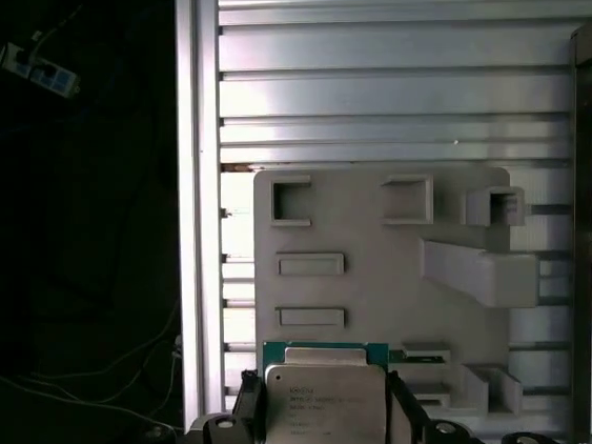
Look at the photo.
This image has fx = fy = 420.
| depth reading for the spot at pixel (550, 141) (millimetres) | 360 |
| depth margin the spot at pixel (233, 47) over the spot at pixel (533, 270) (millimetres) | 143 |
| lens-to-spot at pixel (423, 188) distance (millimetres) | 326 |
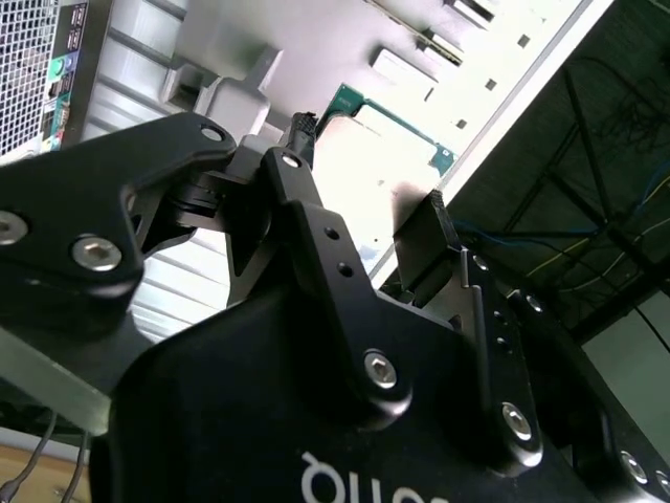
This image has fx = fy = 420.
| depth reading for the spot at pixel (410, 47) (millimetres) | 330 |
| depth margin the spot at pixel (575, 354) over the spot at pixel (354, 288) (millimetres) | 31 |
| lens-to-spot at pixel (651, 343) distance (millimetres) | 1131 |
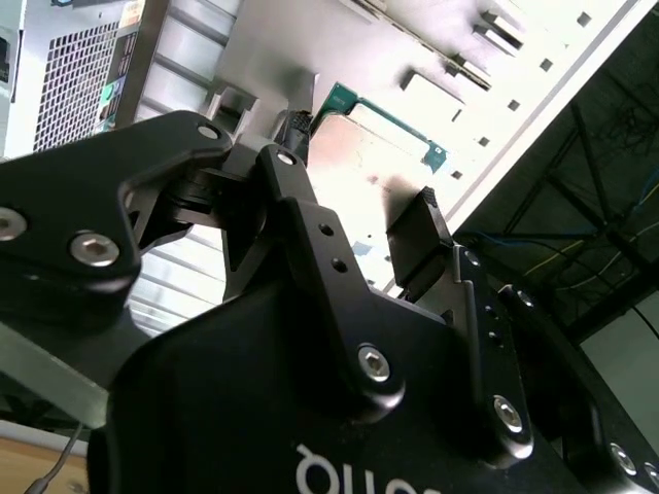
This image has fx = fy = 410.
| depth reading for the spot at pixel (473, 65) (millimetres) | 318 |
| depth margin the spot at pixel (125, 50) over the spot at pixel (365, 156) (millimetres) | 162 |
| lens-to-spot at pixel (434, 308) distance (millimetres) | 116 |
